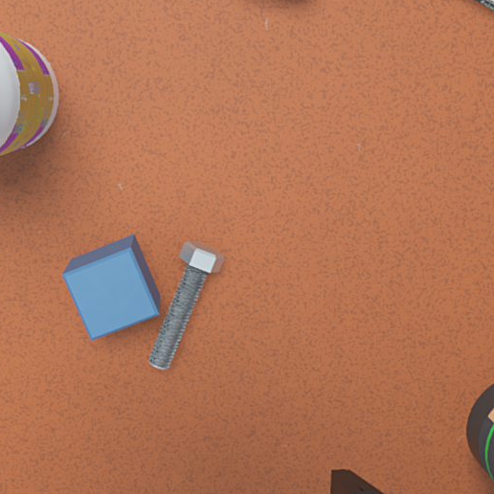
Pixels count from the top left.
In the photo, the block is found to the left of the gripper.
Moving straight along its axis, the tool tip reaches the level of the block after 7 inches.
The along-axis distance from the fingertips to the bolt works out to 8 inches.
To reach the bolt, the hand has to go right.
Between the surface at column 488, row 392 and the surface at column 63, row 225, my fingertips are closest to the surface at column 63, row 225.
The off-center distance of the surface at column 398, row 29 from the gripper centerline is 5 inches to the right.
